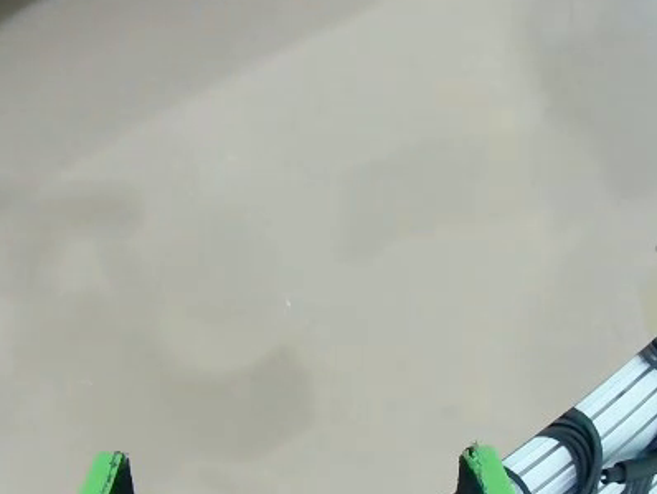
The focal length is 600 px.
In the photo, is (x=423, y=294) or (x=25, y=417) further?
(x=423, y=294)

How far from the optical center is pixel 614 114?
11.92 inches

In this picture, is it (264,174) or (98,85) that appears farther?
(264,174)

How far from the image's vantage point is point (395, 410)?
0.282 m

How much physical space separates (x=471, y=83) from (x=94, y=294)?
0.643ft

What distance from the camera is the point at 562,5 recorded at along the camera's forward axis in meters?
0.285

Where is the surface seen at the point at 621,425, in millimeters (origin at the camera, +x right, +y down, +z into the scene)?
(297, 171, 529)

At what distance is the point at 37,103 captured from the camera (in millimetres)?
218

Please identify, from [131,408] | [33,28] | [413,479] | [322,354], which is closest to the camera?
[33,28]

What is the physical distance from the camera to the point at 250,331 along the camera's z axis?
0.839 feet

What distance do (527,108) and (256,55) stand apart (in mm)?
137

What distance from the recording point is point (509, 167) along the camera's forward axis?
0.285 metres

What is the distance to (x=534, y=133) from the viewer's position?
11.31 inches

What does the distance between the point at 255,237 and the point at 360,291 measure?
0.054 m

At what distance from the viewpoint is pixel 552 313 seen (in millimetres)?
304

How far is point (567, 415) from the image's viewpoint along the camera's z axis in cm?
49.4

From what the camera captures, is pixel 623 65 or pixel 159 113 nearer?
pixel 159 113

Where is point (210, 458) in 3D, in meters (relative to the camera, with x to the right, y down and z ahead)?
(-0.053, 0.096, 0.257)

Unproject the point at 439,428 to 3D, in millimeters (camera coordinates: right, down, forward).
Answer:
(58, 91, 291)

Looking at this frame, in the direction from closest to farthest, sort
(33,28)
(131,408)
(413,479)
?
(33,28)
(131,408)
(413,479)

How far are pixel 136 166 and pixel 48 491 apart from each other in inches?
6.01

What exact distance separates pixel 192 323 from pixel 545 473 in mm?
404

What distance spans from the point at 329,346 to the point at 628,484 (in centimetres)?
47.2
